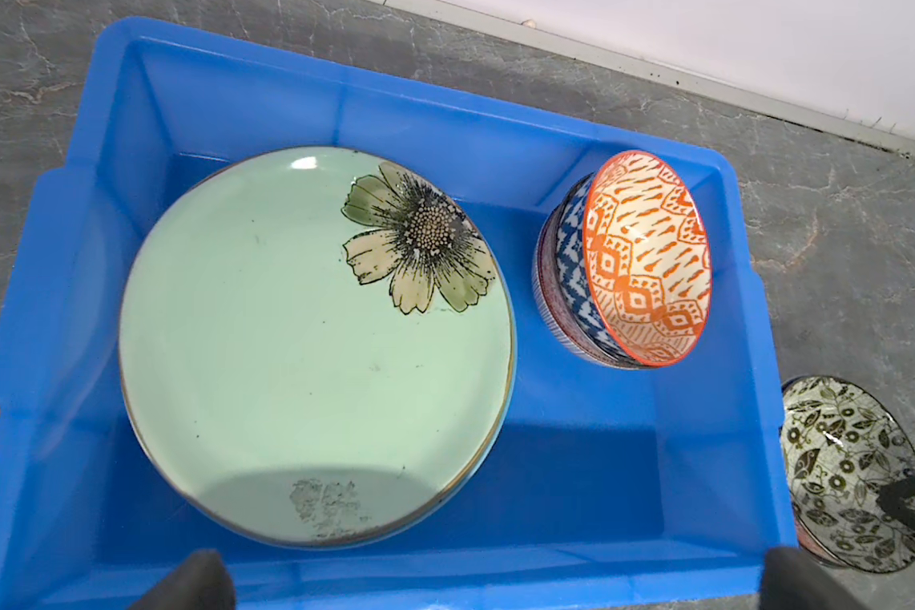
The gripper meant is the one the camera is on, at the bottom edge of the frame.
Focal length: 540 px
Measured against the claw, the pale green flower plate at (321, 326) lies left.
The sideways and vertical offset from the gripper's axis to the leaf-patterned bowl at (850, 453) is 10.5 in to the right and 7.6 in down.
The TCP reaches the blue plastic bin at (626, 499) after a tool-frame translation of 3.9 in to the right, 8.0 in down and 7.9 in forward.
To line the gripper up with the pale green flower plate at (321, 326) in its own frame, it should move 3.4 in to the left and 2.7 in down.
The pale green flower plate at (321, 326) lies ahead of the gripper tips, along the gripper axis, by 7.7 in.
